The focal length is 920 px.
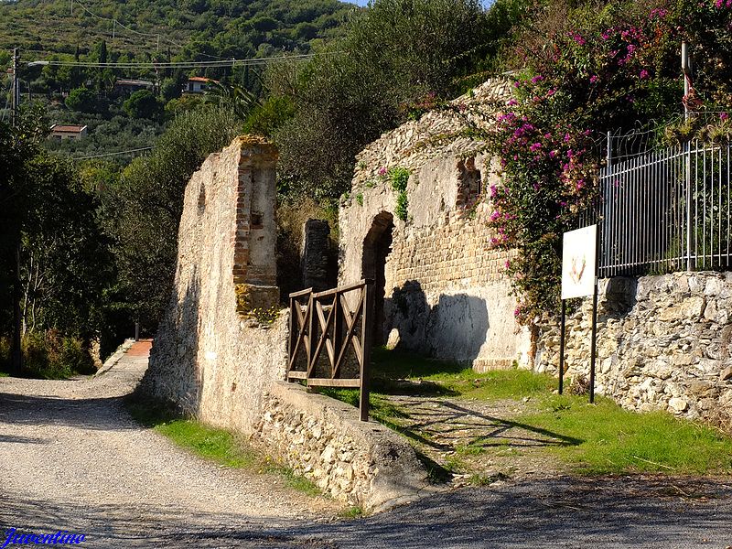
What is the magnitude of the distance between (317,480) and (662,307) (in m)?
3.85

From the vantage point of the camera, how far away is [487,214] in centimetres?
1373

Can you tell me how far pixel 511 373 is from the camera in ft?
39.7

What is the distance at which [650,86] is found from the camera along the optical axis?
39.3 feet

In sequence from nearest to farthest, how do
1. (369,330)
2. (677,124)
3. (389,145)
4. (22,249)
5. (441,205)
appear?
(369,330) → (677,124) → (441,205) → (389,145) → (22,249)

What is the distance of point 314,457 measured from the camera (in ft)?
28.6

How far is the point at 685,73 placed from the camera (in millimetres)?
11492

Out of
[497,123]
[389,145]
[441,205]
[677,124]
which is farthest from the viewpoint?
[389,145]

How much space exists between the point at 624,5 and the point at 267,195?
7822 millimetres

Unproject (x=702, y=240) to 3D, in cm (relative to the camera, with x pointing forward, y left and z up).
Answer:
(897, -327, 33)

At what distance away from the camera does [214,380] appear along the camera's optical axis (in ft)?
43.9

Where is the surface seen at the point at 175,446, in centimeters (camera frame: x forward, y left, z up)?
(1208, 250, -226)

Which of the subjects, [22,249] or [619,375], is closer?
[619,375]

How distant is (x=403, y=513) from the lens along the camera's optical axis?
657 cm

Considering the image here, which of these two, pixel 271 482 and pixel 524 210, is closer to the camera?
pixel 271 482

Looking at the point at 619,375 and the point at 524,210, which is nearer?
the point at 619,375

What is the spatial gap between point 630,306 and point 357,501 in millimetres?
4151

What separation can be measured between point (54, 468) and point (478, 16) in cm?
2206

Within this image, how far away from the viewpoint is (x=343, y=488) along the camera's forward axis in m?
7.82

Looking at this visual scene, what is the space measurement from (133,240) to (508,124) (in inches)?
813

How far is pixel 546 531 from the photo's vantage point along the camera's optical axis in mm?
5727

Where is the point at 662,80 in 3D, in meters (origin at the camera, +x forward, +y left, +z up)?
(12.18, -3.91, 2.57)

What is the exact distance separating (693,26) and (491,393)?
226 inches
